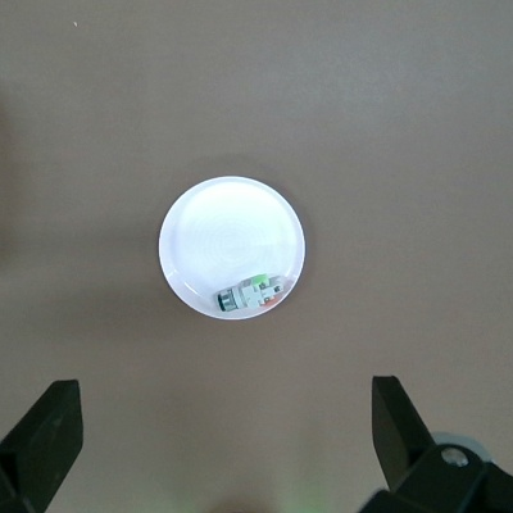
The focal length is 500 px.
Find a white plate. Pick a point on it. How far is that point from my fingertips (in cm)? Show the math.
Where the fingertips would meet: pixel (226, 388), depth: about 16.4 cm
White plate: pixel (232, 230), depth: about 63.8 cm
Forward = object depth - fingertip depth = 63.8 - 16.4 = 47.4 cm
Right of the fingertips: about -2.3 cm
Down from the fingertips: about -3.0 cm
Straight-line distance = sqrt(forward^2 + right^2 + down^2) = sqrt(47.4^2 + (-2.3)^2 + (-3.0)^2) = 47.6 cm
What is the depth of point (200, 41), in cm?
61.2
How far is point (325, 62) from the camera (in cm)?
61.4
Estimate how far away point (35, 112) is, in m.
0.624
